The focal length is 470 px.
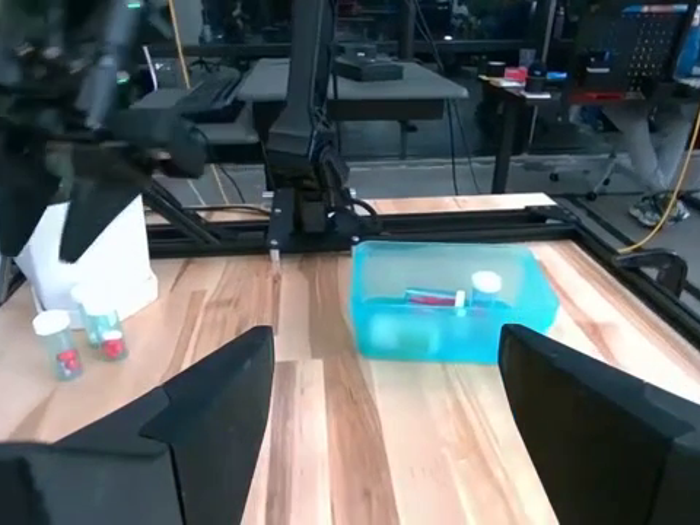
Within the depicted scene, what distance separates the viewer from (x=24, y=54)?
25.1 centimetres

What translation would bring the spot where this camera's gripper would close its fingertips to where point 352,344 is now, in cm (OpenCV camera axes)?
(-0.8, 6.1, 34.6)

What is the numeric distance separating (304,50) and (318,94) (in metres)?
0.05

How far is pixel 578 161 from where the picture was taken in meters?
3.42

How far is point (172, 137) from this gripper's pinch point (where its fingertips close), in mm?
240

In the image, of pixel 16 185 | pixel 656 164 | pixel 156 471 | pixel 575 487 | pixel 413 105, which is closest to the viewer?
pixel 156 471

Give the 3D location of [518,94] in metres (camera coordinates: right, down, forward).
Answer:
(0.806, -0.807, 2.251)

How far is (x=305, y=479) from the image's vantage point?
12.79 inches

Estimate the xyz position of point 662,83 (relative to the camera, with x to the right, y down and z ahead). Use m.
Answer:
(1.400, -0.800, 2.093)

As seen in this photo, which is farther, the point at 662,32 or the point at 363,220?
the point at 662,32

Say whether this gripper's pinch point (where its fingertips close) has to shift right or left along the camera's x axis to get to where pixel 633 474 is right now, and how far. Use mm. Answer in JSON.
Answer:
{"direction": "right", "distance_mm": 28}

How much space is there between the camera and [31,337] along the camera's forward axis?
45.9 cm

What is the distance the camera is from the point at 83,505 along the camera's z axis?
4.2 centimetres

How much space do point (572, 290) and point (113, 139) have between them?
1.591 feet

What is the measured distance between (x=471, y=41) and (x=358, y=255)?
3261mm

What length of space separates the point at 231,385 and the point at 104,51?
0.861ft

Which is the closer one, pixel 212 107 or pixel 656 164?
pixel 212 107

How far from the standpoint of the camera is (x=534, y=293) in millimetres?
437

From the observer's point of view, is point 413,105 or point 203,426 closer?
point 203,426

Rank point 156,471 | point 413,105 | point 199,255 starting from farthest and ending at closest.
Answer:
1. point 413,105
2. point 199,255
3. point 156,471

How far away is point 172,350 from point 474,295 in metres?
0.29

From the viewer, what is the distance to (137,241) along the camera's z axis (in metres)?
0.48

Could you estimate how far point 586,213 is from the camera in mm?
2882

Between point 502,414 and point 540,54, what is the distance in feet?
9.74

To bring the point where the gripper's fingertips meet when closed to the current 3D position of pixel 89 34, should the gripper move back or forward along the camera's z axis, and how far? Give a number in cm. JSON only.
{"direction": "forward", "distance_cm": 14.8}

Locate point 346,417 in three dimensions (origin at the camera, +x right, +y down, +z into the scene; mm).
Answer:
(-3, 123, 374)

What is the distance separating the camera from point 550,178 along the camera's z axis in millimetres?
3327
